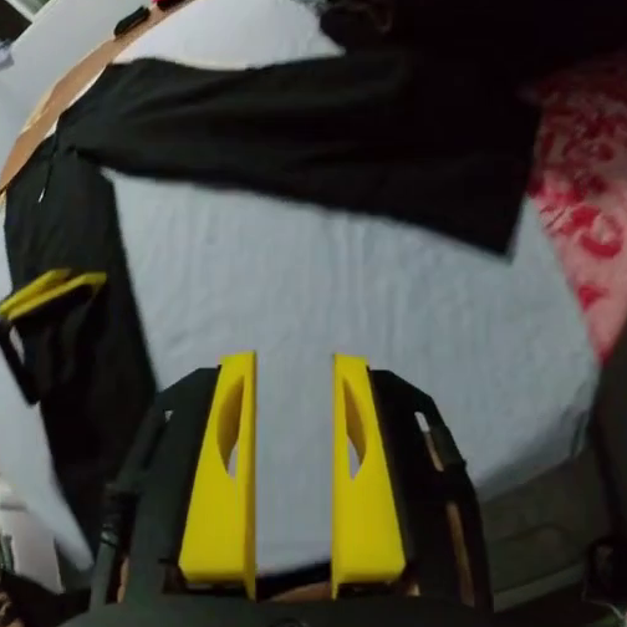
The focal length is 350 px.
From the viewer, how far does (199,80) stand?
52.5 cm

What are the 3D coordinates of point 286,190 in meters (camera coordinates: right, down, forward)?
(-0.028, -0.131, 0.366)

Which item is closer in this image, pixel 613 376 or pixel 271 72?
pixel 613 376

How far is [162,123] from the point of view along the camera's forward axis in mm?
501

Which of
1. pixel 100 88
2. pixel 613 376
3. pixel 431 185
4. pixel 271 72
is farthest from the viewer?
pixel 100 88

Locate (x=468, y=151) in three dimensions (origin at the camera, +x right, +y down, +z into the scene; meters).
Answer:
(0.151, -0.164, 0.313)

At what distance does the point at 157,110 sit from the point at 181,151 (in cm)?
17.1

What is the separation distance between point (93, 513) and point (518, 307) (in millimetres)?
467

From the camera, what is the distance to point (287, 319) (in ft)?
1.029

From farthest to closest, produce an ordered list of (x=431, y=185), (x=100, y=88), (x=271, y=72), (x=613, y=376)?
(x=100, y=88), (x=271, y=72), (x=431, y=185), (x=613, y=376)

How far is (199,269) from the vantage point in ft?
1.218

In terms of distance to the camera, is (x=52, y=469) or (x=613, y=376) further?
(x=52, y=469)

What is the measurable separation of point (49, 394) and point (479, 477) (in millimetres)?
516

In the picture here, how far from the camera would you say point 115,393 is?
341 mm

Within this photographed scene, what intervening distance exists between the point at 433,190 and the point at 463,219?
4.0 cm

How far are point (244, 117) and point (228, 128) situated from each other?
0.026 metres

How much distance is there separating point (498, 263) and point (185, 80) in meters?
0.603

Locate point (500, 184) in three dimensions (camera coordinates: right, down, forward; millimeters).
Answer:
(172, -125, 294)

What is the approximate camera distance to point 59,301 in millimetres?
390

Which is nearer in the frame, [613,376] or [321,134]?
[613,376]

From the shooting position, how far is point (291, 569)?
0.237 m

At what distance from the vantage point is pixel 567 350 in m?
0.231

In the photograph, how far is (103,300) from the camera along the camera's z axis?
0.405m
